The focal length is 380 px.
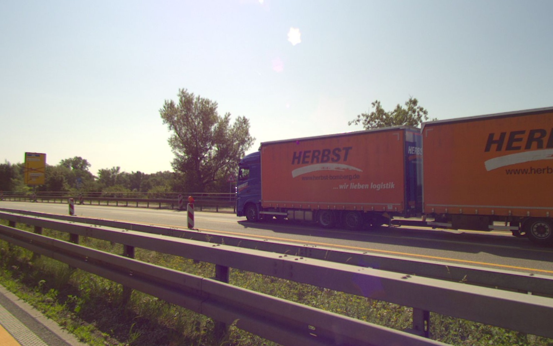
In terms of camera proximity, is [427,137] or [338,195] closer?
[427,137]

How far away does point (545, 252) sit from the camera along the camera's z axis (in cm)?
1020

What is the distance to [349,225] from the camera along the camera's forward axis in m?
15.9

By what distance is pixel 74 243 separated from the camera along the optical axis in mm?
10797

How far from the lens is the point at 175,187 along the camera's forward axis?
41.6m

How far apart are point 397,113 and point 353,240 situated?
18.0m

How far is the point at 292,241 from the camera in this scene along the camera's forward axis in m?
13.6

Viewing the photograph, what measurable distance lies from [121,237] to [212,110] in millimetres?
30561

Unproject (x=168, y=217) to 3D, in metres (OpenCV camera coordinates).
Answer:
(-7.56, 3.00, 27.45)

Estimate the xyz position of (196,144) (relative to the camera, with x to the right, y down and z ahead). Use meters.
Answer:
(-8.31, -2.94, 40.99)

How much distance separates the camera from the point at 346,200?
1565 cm

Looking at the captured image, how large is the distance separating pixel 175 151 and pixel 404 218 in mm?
34976

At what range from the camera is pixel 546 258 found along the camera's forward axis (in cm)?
986

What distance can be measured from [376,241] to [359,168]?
10.1 feet

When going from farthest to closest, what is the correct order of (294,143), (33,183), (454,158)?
(33,183) → (294,143) → (454,158)

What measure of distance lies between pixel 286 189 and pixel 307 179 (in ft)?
4.36

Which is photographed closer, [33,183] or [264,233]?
[264,233]

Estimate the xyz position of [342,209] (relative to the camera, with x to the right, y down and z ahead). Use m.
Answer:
(2.79, 1.48, 15.83)

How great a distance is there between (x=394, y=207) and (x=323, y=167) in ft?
12.2

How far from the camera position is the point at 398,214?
1443cm

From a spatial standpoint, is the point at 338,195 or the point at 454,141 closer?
the point at 454,141

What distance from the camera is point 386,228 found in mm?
14369

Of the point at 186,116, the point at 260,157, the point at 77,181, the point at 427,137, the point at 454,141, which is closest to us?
the point at 454,141
